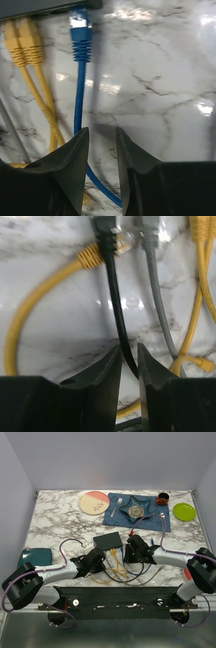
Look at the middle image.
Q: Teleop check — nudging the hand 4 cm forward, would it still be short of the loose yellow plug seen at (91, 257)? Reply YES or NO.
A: NO
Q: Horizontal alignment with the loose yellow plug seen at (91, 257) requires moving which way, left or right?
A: Left
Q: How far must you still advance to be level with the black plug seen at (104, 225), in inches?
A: Approximately 0.9 in
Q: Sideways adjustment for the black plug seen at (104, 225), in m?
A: Left by 0.010 m
